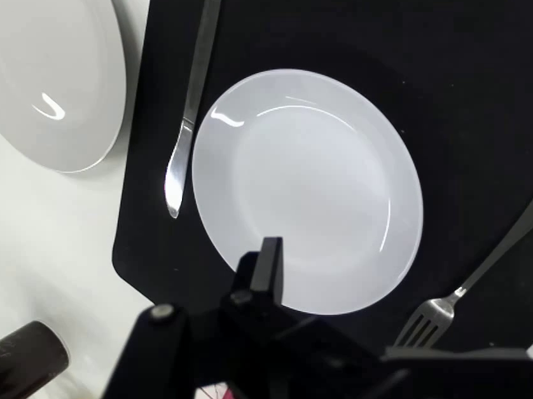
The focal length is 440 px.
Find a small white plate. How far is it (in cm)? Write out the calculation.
Location: (308, 187)
Opposite edges: (205, 116), (412, 263)
Size in pixels = sqrt((412 - 205)^2 + (263 - 116)^2) = 254 px
Actual size: about 18.8 cm
Distance = focal length * actual size / size in pixels = 440 * 18.8 / 254 = 32.6 cm
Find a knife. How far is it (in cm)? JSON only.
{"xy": [194, 86], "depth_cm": 34.9}
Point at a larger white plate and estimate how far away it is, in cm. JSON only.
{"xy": [47, 66], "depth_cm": 41.5}
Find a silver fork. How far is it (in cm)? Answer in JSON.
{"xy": [506, 242], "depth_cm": 28.0}
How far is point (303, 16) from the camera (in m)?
0.290
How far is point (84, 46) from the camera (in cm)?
38.2
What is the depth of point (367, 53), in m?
0.280
